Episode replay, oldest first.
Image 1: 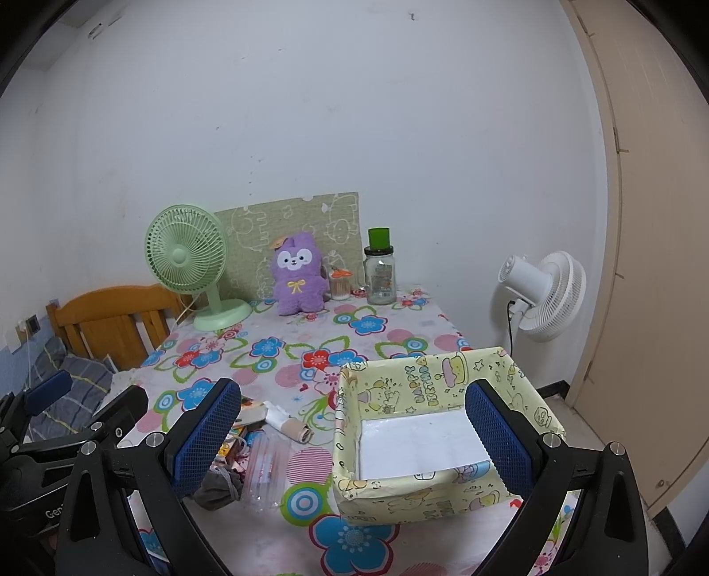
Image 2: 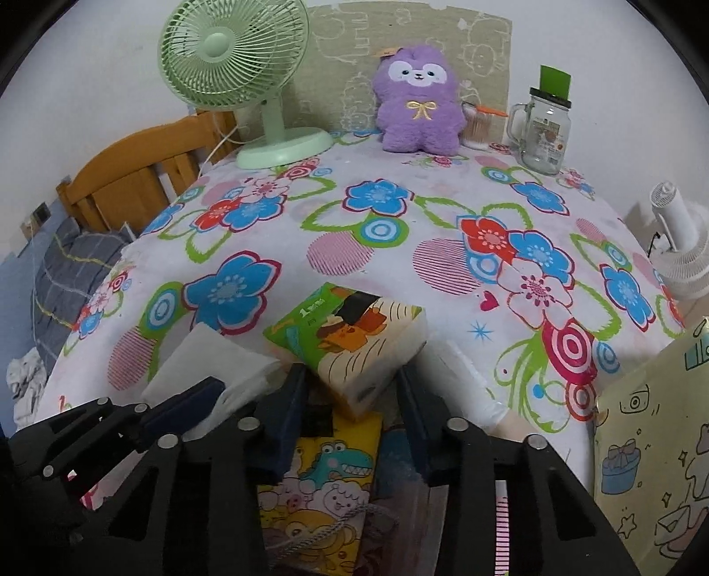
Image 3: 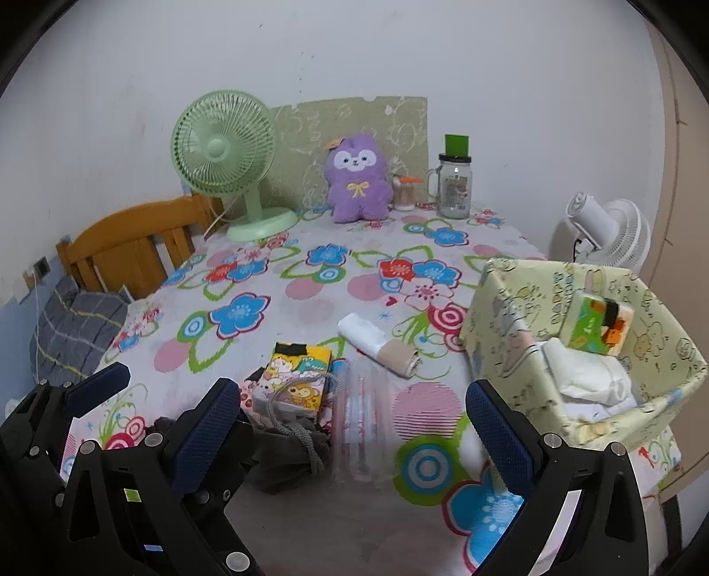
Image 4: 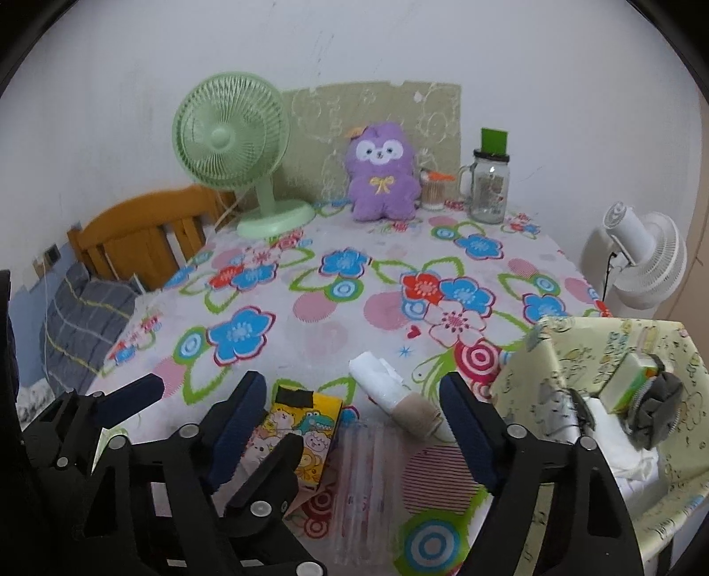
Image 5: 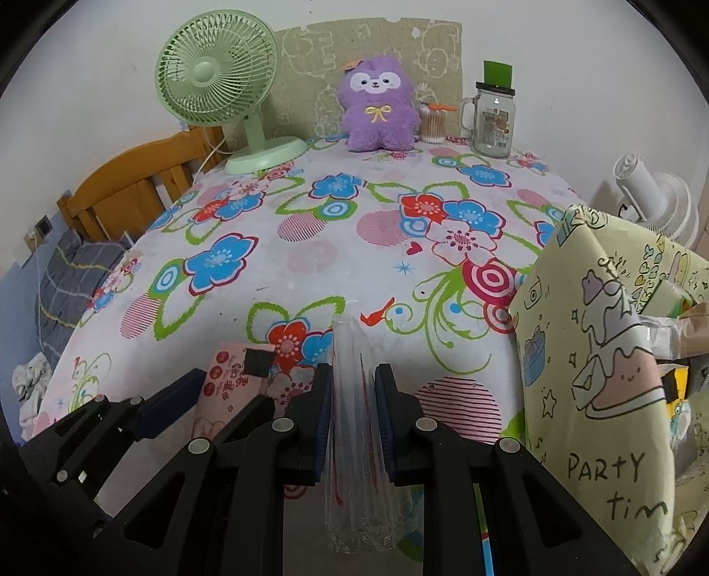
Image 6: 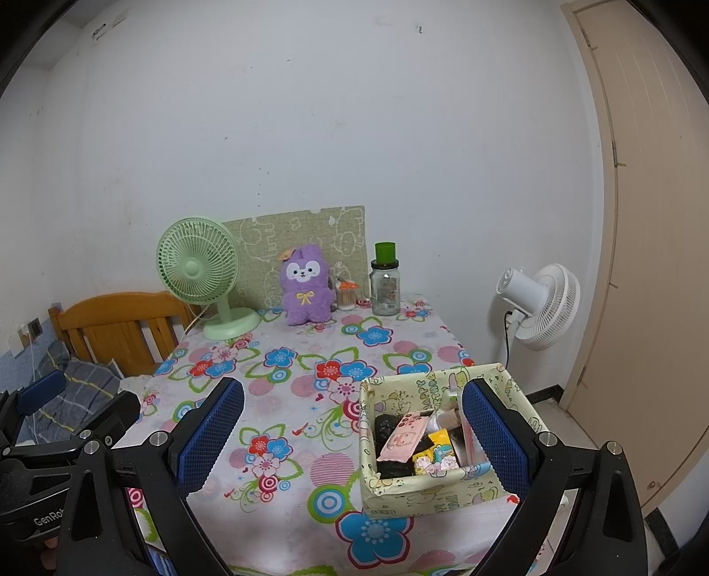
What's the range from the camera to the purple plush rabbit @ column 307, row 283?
Around 27.7 inches.
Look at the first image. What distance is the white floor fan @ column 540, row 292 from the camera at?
Around 25.6 inches.
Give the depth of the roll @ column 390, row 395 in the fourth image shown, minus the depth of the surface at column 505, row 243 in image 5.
-1.2 inches.
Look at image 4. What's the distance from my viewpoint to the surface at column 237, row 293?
Around 14.2 inches.
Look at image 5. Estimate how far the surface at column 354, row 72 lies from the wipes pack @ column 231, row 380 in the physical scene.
Around 21.2 inches.
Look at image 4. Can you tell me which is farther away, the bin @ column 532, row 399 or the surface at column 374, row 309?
The surface at column 374, row 309.
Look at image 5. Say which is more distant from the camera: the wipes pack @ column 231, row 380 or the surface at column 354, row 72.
The surface at column 354, row 72.
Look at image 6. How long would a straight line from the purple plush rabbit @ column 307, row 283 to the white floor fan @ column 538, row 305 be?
Around 27.0 inches.
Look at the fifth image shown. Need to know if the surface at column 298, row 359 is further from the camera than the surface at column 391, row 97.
Nope.
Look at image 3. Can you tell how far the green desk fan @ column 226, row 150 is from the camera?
Around 15.3 inches.
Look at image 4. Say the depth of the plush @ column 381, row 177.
Around 18.2 inches.
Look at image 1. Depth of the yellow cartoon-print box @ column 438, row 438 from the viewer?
Around 11.3 inches.
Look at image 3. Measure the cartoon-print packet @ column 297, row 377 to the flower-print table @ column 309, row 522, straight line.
Around 4.4 inches.
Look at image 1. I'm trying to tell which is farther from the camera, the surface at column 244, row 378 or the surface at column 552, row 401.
The surface at column 552, row 401.
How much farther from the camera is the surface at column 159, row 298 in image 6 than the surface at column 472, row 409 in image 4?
26.2 inches.
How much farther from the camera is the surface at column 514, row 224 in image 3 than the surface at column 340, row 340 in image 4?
16.1 inches.
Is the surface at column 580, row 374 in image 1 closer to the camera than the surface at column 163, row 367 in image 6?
Nope.
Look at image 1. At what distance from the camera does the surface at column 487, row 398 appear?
Around 3.6 inches.
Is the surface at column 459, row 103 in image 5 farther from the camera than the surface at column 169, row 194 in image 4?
Nope.
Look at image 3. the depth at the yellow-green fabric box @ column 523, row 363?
Around 4.9 inches.
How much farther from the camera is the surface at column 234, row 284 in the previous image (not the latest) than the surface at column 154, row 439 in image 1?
6.6 inches.
